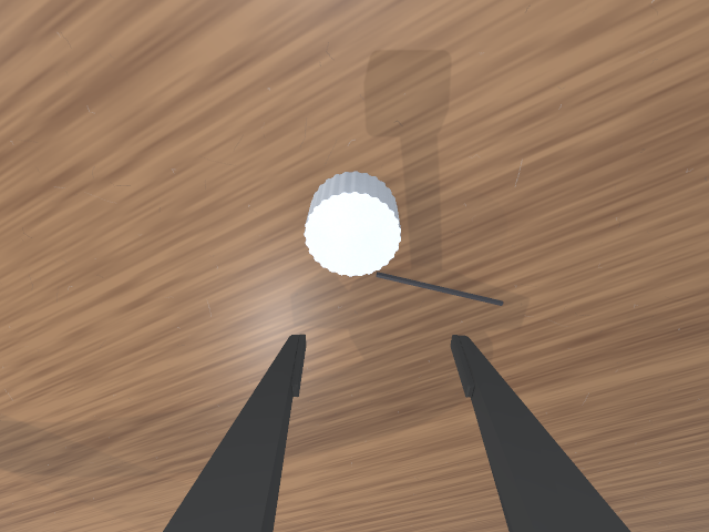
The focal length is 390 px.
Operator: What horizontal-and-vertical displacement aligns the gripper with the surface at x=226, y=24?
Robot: left by 5.6 cm; up by 9.8 cm
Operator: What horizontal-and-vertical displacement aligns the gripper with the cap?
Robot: left by 0.9 cm; up by 2.7 cm
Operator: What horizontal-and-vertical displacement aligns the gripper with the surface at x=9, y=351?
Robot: left by 22.4 cm; down by 7.6 cm
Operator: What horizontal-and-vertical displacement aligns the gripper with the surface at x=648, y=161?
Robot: right by 11.9 cm; up by 4.8 cm
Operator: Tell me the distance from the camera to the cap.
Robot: 16.3 cm
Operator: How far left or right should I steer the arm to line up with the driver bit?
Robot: right by 3.6 cm
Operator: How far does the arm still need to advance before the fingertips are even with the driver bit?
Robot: 6.2 cm
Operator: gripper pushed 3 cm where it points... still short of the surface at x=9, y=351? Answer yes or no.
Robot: yes
